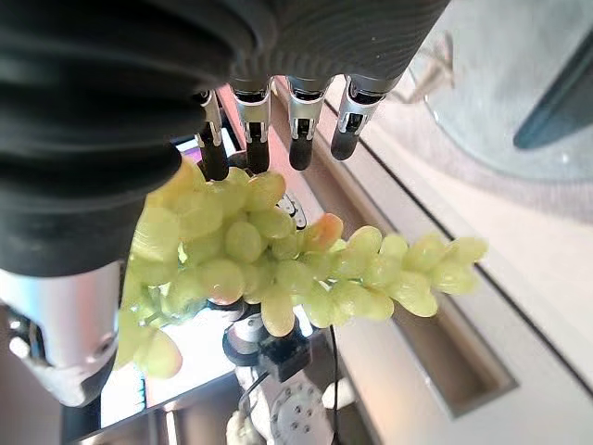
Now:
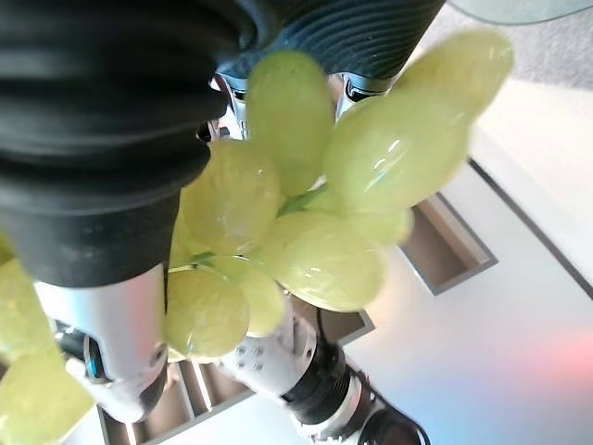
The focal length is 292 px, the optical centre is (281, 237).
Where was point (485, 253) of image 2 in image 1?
[504, 375]
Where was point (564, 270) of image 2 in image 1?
[587, 403]
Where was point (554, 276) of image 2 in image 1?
[577, 409]
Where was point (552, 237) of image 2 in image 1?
[573, 366]
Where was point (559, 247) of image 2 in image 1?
[580, 376]
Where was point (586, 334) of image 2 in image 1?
out of view
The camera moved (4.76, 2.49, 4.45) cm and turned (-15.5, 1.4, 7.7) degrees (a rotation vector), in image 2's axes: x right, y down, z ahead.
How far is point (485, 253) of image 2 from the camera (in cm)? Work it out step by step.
In image 1: (504, 375)
Lens distortion: small
Corrected for the turn = (504, 375) rotated by (15.5, -1.4, -7.7) degrees = (488, 259)
Shift in y = 259 - 253 = 6 px, too small to triangulate
Depth ≈ 122.0 cm
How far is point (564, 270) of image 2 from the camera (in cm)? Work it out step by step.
In image 1: (587, 403)
Lens distortion: too large to triangulate
Depth ≈ 117.1 cm
